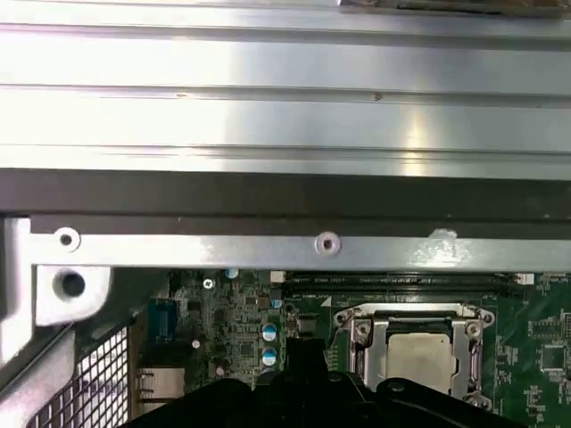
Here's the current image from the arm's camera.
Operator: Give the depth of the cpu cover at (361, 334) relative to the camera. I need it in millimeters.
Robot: approx. 216 mm
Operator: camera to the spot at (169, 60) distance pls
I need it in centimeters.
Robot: approx. 23.7 cm
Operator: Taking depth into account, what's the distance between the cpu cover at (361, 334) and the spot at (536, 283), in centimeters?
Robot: approx. 11.8 cm
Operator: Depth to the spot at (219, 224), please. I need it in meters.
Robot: approx. 0.068 m
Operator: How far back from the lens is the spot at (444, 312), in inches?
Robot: approx. 8.7 in
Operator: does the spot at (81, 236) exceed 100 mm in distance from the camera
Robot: no
